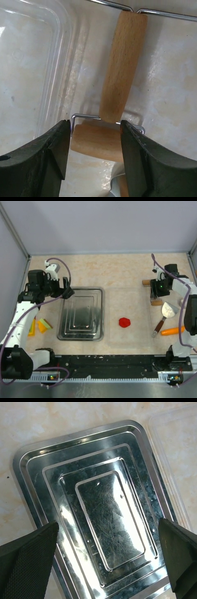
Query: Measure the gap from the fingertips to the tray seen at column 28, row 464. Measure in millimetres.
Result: 222
